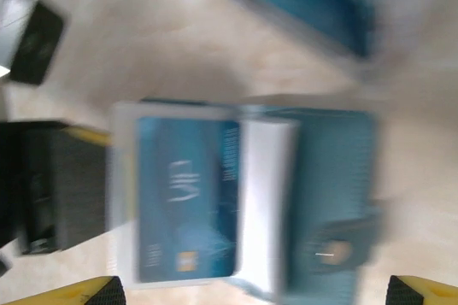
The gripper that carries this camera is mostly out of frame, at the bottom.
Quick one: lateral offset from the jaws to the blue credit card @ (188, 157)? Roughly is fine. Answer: About 3 centimetres to the left, I think.
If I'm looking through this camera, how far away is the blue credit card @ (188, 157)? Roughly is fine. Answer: Depth: 17 centimetres.
